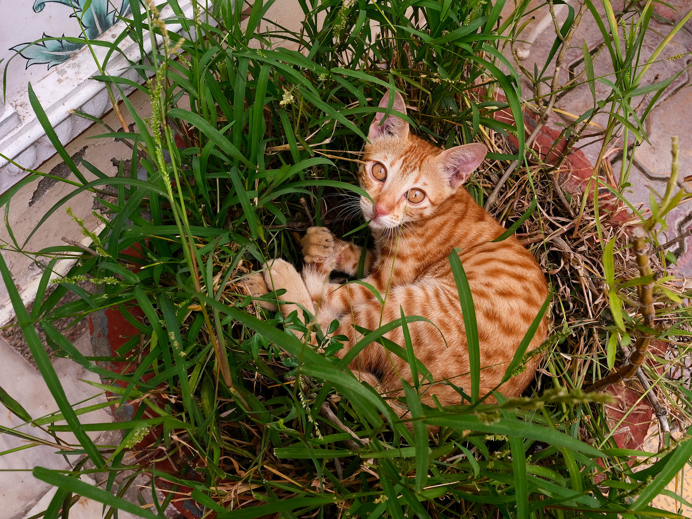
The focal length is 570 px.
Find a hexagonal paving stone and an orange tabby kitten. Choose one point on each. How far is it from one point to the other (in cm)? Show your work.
Hexagonal paving stone: at (607, 71), depth ≈ 74.5 cm
Orange tabby kitten: at (420, 270), depth ≈ 50.9 cm
Offset across the image ≈ 36.2 cm
Depth offset = 74.5 - 50.9 = 23.6 cm
Total distance = sqrt(offset across the image^2 + depth offset^2) = sqrt(36.2^2 + 23.6^2) = 43.2 cm
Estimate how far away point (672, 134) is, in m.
0.727
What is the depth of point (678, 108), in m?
0.746
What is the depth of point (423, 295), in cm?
46.8
